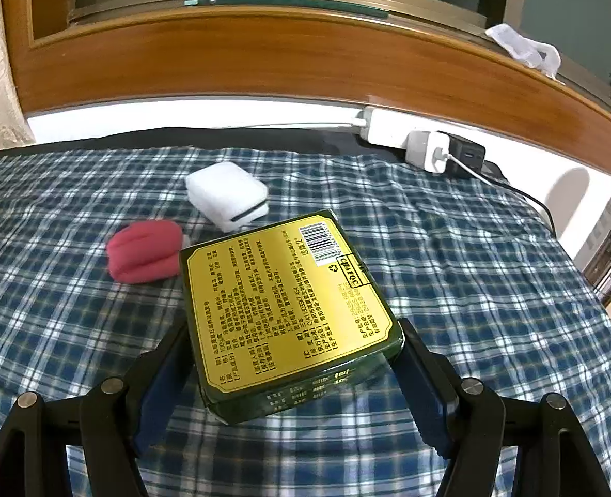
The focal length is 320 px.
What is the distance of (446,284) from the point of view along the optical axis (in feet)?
0.735

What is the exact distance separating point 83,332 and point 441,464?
0.722 ft

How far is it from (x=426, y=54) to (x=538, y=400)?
1.215ft

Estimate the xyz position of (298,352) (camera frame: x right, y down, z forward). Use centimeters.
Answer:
(-0.2, 3.1, 9.0)

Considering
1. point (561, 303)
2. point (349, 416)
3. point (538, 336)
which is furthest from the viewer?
point (561, 303)

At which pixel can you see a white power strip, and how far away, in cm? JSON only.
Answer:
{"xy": [386, 130], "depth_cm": 35.3}

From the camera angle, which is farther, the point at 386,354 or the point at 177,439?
the point at 177,439

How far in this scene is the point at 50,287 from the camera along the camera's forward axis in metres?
0.178

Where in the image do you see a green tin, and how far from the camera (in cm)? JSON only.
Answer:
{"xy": [290, 299], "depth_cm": 10.2}

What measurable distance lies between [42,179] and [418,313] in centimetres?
41.1

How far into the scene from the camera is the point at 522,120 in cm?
36.5

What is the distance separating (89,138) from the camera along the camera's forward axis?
36.1cm

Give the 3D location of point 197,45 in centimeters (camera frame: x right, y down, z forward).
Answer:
(-12.3, -23.5, 29.9)

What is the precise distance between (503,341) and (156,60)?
1.471ft

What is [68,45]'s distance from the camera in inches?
10.37

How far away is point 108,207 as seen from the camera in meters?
0.251

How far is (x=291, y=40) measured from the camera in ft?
0.997

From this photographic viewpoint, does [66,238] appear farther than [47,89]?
No

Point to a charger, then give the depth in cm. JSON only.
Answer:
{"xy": [431, 149], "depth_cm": 31.7}

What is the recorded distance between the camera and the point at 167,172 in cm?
30.3
